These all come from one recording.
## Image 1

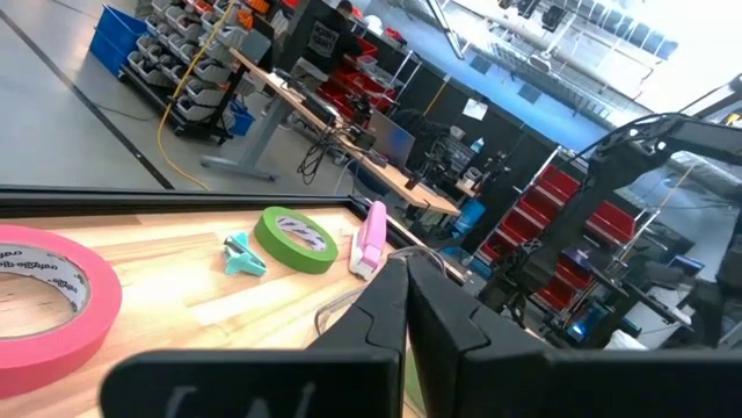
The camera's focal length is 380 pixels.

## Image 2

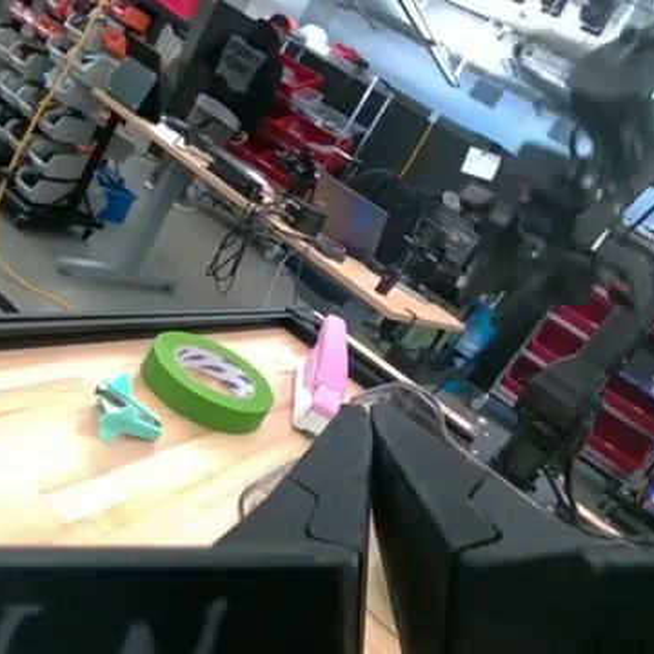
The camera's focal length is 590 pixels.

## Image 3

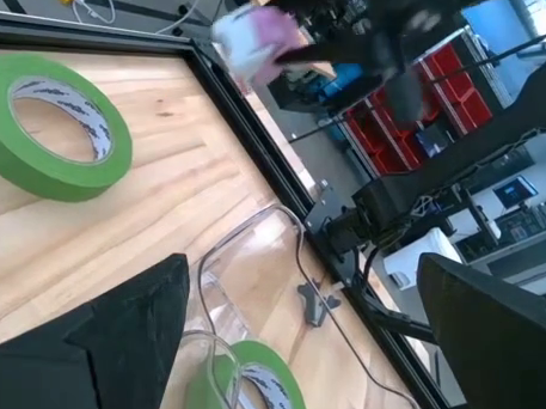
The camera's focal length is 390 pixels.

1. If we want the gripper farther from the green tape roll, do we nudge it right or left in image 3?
Right.
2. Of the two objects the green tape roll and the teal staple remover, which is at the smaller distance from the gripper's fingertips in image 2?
The teal staple remover.
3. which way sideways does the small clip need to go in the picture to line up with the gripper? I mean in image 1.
Right.
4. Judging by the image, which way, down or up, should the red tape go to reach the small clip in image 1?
Up.
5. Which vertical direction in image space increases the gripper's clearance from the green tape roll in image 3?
Down.
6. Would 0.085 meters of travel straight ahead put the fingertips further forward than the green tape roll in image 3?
No.
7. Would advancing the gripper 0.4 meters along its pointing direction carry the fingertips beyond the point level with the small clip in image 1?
Yes.
